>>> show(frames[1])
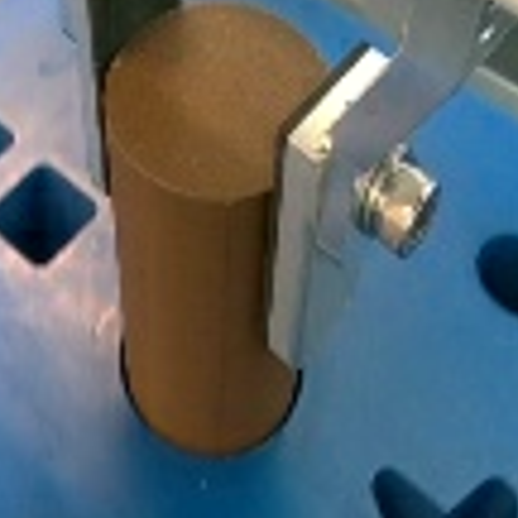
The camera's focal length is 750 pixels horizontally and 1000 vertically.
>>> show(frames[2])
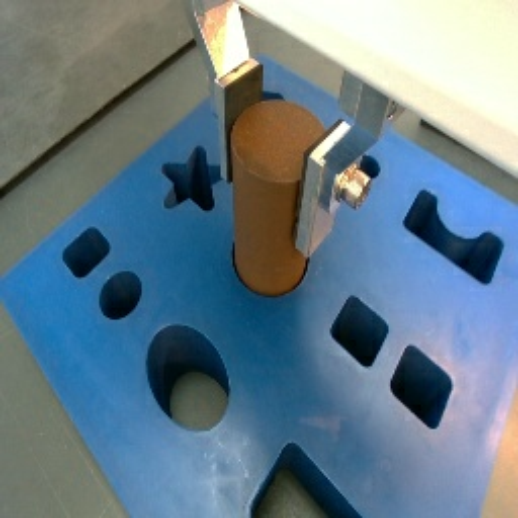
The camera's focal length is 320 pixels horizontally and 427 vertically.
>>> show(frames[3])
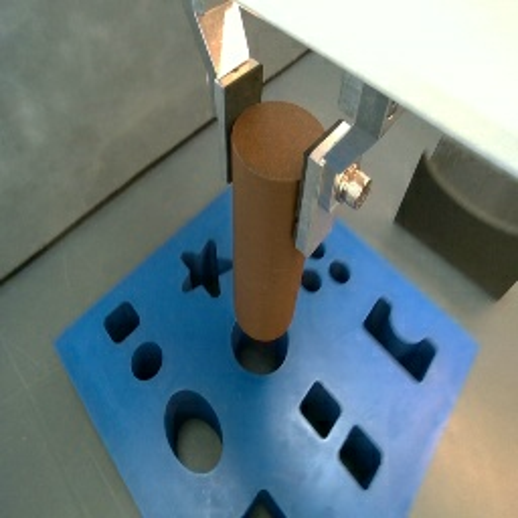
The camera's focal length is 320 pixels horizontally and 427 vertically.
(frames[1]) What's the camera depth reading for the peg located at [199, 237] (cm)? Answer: Around 12.3 centimeters.
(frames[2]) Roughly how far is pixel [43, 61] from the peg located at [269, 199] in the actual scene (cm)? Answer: Around 27.5 centimeters.
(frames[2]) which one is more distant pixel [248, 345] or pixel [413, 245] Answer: Pixel [413, 245].
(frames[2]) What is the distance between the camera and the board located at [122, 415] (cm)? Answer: Around 14.3 centimeters.
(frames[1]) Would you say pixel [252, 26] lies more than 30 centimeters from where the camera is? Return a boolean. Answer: False
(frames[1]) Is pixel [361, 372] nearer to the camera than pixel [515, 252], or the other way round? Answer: Pixel [361, 372].
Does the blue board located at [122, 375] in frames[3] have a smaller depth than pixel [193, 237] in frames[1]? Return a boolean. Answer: False
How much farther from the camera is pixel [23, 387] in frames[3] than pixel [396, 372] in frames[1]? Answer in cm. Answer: 8.6 centimeters.
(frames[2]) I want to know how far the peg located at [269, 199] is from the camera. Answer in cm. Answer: Around 13.2 centimeters.
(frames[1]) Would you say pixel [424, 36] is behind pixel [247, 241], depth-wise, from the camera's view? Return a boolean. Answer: False
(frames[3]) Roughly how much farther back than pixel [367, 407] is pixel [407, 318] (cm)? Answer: Around 3.4 centimeters.
